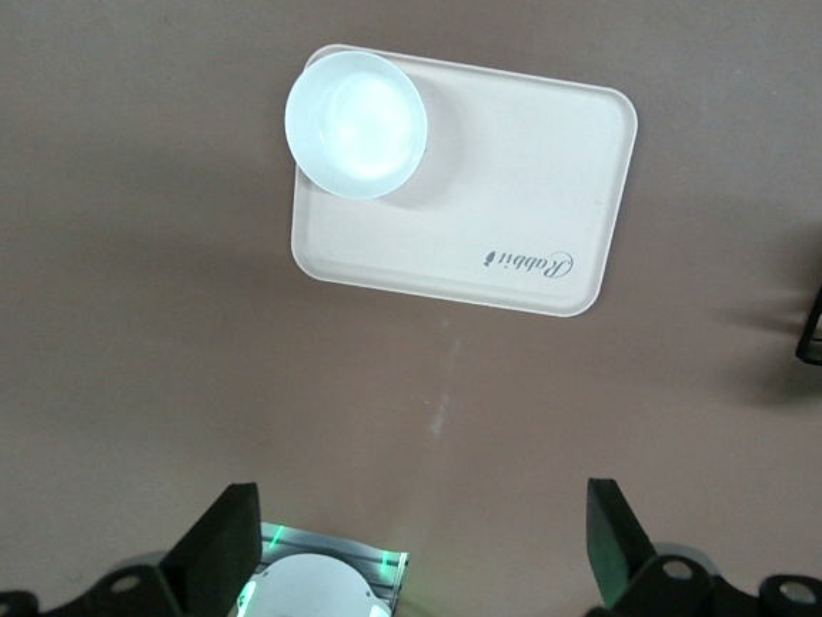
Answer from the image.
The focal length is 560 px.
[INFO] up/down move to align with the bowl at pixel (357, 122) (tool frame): 17.6 centimeters up
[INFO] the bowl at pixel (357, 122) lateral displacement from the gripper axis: 8.4 centimeters to the left
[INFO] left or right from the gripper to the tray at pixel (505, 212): right
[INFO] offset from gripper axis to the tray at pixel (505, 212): 5.3 centimeters to the right and 9.7 centimeters up
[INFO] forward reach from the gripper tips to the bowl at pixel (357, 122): 35.1 centimeters
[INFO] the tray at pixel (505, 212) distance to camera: 53.4 centimeters
